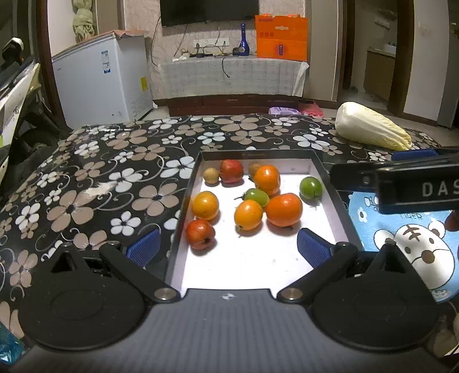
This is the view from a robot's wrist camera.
width of the red fruit at (231, 171) in scene = 1.3 inches
camera range to the pale napa cabbage = 14.8 inches
depth to the tray = 8.2 inches
distance the red fruit at (231, 171) to the tray at (260, 258) = 5.0 inches
